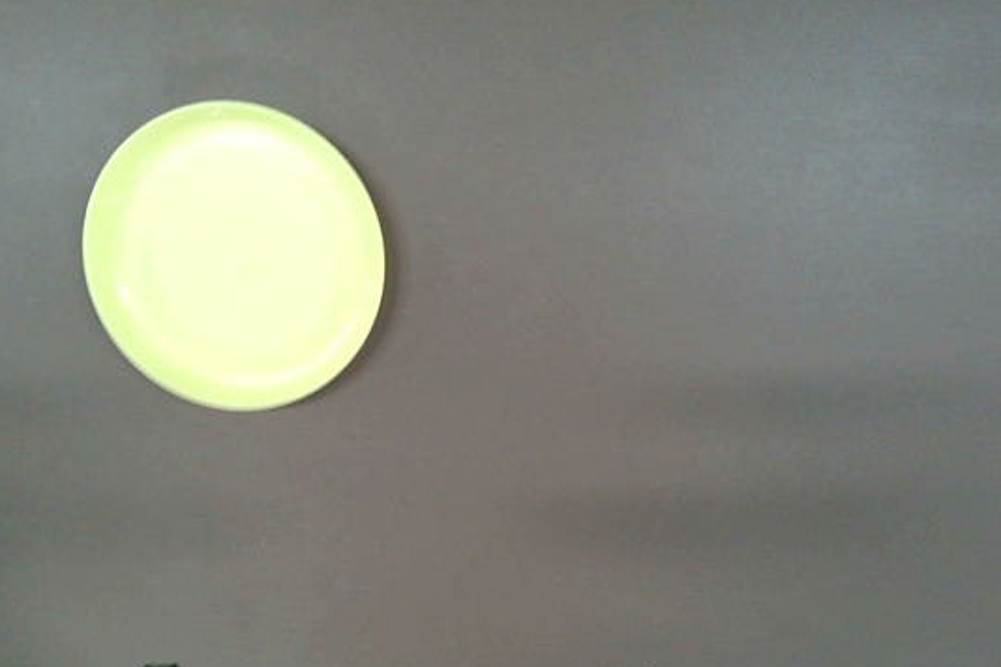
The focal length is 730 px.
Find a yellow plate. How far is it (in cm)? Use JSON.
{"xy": [235, 238], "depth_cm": 45.4}
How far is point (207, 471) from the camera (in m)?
0.500
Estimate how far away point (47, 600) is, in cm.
52.5
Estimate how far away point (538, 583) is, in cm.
52.3
